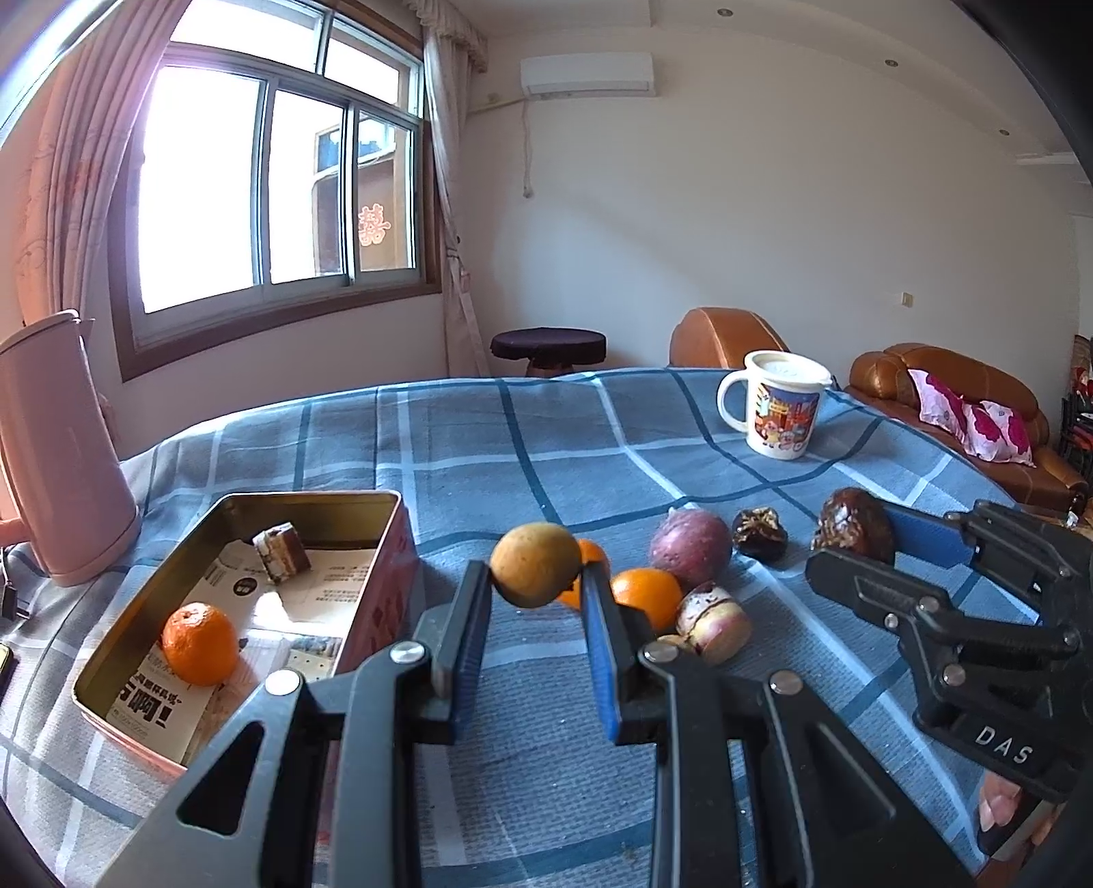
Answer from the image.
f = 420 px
Q: To line the orange at (200, 644) up horizontally with the yellow fruit at (537, 564) in the image, which way should it slide, right or left?
A: right
Q: If this photo were printed on clear film and viewed from the front, would the yellow fruit at (537, 564) be on the left or right of the orange at (200, 644)?
A: right
